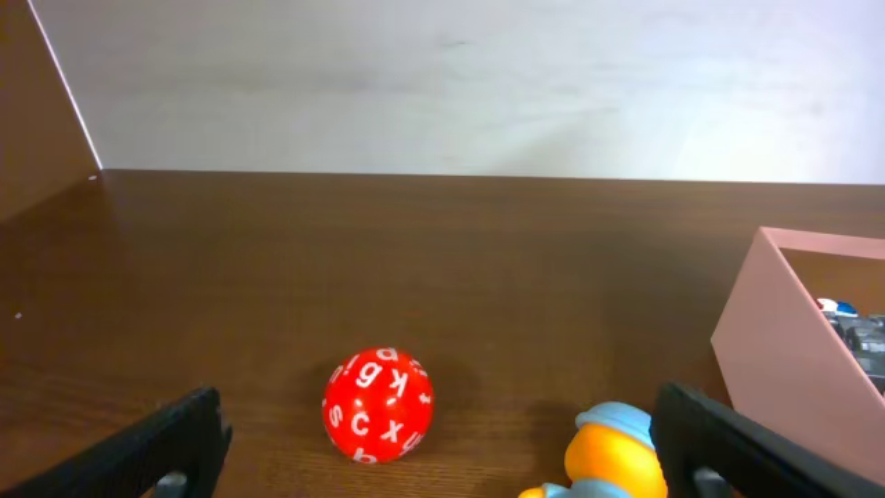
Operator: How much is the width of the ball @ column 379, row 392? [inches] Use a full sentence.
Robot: The breadth of the ball @ column 379, row 392 is about 2.4 in.
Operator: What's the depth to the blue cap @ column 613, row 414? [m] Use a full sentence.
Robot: Along the camera's viewing axis, the blue cap @ column 613, row 414 is 0.236 m out.
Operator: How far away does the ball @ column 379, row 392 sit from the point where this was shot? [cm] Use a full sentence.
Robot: The distance from the camera to the ball @ column 379, row 392 is 23.9 cm.
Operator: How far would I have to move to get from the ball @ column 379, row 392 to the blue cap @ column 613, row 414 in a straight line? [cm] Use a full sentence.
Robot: The actual distance between the ball @ column 379, row 392 and the blue cap @ column 613, row 414 is close to 12.4 cm.
